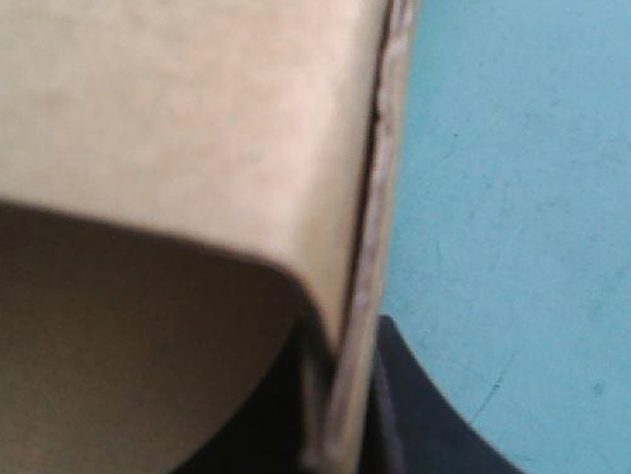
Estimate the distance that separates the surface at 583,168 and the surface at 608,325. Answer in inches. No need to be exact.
3
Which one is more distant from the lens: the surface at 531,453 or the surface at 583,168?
surface at 583,168
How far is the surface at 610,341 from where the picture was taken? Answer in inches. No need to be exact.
9
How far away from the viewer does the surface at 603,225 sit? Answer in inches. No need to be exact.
10
